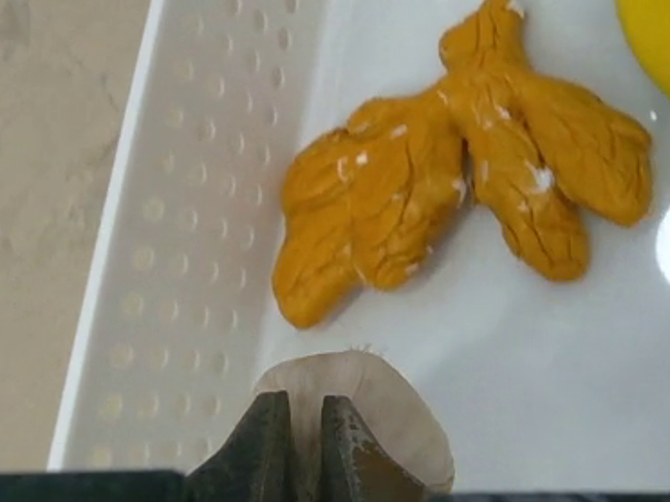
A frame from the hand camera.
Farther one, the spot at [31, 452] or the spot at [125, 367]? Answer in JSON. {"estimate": "spot at [31, 452]"}
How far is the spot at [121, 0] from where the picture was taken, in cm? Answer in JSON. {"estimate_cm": 36.1}
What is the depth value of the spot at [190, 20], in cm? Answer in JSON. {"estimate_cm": 24.1}
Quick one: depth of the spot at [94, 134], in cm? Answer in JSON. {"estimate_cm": 35.4}
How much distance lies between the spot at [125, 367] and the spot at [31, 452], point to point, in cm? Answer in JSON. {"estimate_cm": 13.3}
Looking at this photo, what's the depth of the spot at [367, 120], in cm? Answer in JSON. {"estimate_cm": 26.6}
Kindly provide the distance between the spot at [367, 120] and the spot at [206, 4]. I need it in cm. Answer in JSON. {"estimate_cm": 6.6}
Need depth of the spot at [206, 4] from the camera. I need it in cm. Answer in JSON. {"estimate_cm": 24.6}
